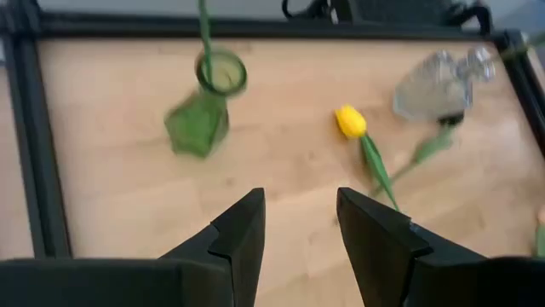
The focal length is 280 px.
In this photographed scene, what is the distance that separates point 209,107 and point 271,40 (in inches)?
7.48

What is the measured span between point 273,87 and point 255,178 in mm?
123

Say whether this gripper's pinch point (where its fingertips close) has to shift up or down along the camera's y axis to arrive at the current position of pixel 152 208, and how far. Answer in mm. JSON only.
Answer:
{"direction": "down", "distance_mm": 32}

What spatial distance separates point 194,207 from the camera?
11.12 inches

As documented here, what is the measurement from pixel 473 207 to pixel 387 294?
0.505 m

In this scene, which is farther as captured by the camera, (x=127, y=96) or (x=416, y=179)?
(x=416, y=179)

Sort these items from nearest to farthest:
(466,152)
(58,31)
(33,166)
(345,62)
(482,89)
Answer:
(33,166), (58,31), (345,62), (466,152), (482,89)

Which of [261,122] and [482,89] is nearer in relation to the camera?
[261,122]

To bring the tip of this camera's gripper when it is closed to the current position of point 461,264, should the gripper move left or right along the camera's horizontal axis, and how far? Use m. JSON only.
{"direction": "right", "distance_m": 0.021}

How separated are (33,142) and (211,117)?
0.488 ft

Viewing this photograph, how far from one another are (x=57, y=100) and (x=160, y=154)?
10.4 cm

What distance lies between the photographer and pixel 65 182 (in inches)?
9.56

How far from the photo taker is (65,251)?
0.221 m

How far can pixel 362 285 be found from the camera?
0.083 meters

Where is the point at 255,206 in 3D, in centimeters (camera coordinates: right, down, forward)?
(-0.6, 1.6, 8.6)

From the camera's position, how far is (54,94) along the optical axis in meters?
0.255

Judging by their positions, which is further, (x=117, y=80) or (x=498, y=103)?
(x=498, y=103)

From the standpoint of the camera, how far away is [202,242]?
0.211 feet

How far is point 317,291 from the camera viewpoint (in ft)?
1.033

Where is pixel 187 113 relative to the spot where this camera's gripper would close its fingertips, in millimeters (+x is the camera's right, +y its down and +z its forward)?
(-86, -56, 133)

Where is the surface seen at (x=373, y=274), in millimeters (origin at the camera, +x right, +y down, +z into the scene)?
(27, 32, 75)

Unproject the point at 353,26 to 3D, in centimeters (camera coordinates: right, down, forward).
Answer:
(12.3, -20.1, 42.5)

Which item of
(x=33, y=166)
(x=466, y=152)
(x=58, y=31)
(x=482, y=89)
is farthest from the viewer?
(x=482, y=89)

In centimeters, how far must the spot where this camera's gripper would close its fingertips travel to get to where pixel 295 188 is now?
22.6

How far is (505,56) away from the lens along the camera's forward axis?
0.623m

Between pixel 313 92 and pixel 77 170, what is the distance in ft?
0.939

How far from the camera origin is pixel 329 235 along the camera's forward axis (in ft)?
1.111
